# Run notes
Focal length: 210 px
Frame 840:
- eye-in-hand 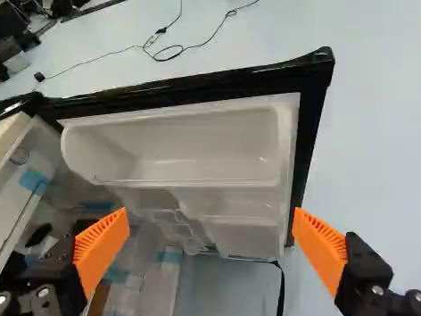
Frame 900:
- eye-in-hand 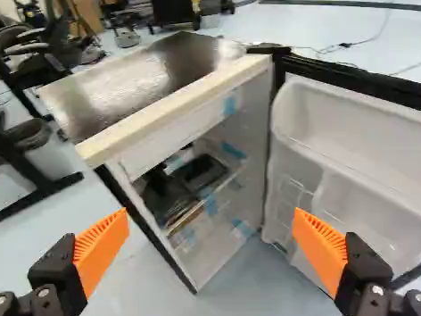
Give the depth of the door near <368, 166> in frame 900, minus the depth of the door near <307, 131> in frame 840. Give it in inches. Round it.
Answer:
4 inches
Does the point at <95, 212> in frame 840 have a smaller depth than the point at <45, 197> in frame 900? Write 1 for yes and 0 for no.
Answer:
1
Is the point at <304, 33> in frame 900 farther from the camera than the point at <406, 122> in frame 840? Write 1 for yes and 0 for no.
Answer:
1
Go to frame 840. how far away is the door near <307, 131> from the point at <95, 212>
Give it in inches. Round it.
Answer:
28 inches
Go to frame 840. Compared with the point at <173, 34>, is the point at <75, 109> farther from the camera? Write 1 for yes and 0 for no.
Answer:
0
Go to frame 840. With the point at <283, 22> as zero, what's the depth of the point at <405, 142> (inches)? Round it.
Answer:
-37 inches
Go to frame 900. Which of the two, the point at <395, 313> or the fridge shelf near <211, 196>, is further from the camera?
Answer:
the fridge shelf near <211, 196>
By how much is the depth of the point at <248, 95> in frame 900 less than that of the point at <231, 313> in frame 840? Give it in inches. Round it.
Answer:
7 inches
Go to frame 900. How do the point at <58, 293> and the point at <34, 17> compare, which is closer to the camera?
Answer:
the point at <58, 293>
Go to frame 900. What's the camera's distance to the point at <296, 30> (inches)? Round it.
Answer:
117 inches
